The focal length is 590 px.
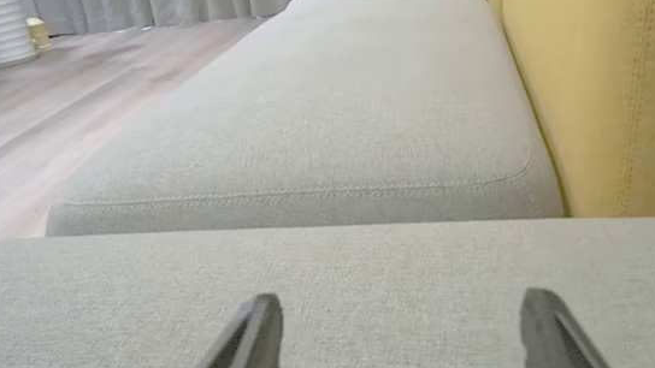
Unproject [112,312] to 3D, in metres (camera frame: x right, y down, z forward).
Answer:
(-0.126, 0.076, 0.356)

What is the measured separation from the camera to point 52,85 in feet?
9.149

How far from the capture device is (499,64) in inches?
34.95

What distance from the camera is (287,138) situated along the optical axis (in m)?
0.665

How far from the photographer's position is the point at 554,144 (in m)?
0.676

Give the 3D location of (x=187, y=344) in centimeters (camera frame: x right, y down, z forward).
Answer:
(-7.3, 8.5, 31.2)

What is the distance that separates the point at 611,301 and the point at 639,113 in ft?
0.781

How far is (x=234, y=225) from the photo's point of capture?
2.003ft

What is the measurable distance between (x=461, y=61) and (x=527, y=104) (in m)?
0.132

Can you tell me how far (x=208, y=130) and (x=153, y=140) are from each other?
0.215 feet

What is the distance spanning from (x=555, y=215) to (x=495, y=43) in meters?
0.526

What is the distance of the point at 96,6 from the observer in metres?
4.026

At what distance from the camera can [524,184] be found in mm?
578

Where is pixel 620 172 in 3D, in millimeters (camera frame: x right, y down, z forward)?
(258, -11, 504)

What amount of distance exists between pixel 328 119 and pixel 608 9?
31.3cm

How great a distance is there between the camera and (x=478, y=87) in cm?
76.5

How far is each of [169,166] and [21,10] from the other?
10.520 feet

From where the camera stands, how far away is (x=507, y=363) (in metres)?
0.260
